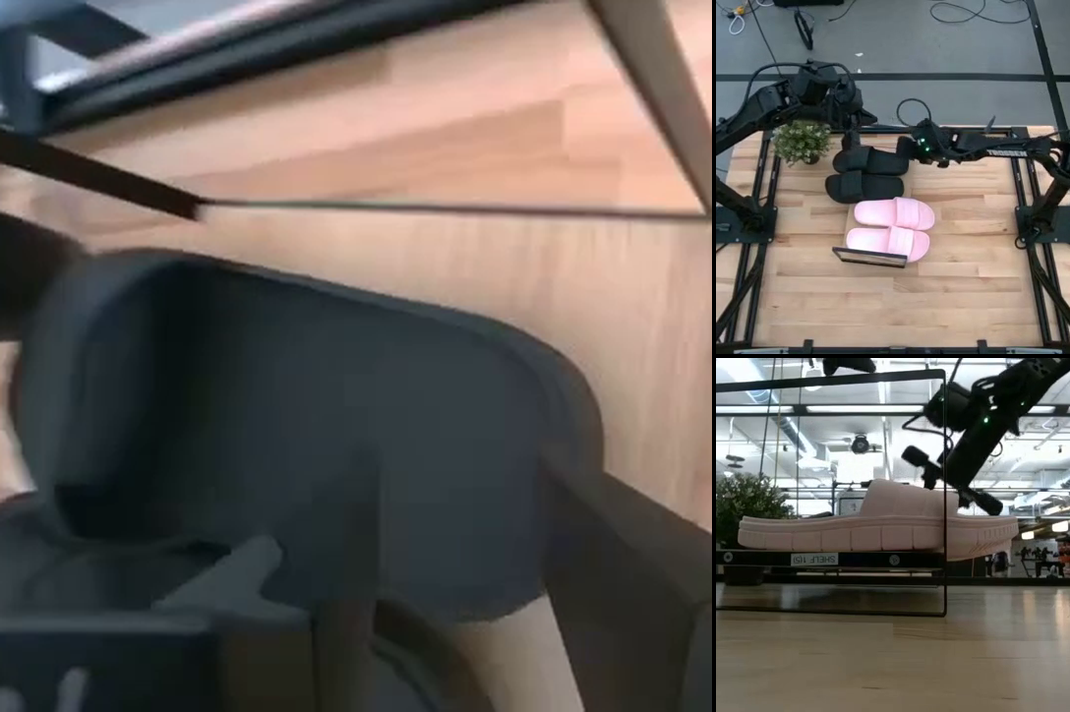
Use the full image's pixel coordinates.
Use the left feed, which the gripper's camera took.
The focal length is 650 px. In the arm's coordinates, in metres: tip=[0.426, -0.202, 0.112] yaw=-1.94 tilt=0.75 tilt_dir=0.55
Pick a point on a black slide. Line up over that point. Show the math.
Black slide: at (308, 411)
Where the gripper would land: (623, 441)
Error right in the image ≈ -0.083 m
Error up in the image ≈ 0.007 m
Image right, in the arm's axes = (cos(yaw), sin(yaw)) = (cos(-1.94), sin(-1.94)) = (-0.361, -0.933)
Image up, in the arm's axes = (-sin(yaw), cos(yaw)) = (0.933, -0.361)
Move = error right · image right + error up · image up = -0.083 · (-0.361, -0.933) + 0.007 · (0.933, -0.361) = (0.036, 0.075) m
New position = tip + move = (0.426, -0.202) + (0.036, 0.075) = (0.462, -0.127) m
Length of the move = √(0.036² + 0.075²) = 0.083 m
Lined up to begin with (within 0.02 m)? 0.083 ≥ 0.02, so no
